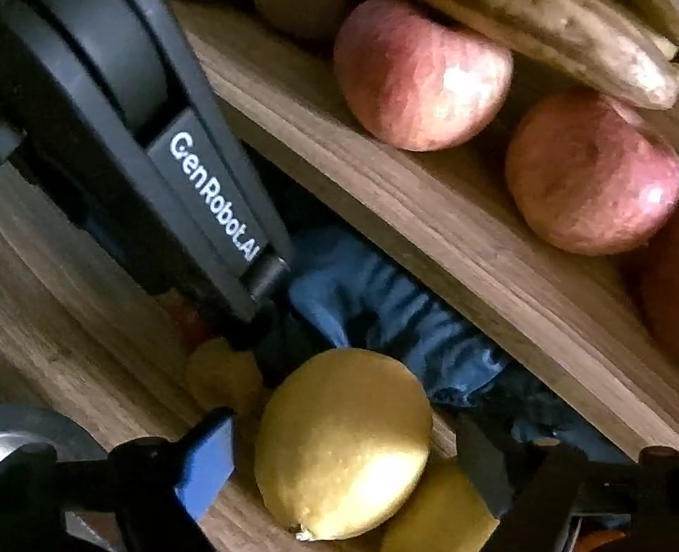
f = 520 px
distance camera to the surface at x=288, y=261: 12 cm
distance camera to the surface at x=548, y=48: 14 cm
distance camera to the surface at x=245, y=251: 11 cm
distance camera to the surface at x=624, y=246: 17 cm
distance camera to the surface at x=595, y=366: 16 cm
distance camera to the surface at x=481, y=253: 18 cm
